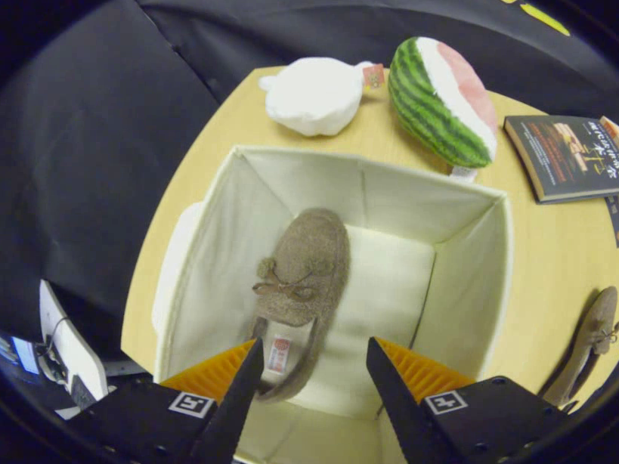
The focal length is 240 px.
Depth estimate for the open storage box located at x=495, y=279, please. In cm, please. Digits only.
10.1
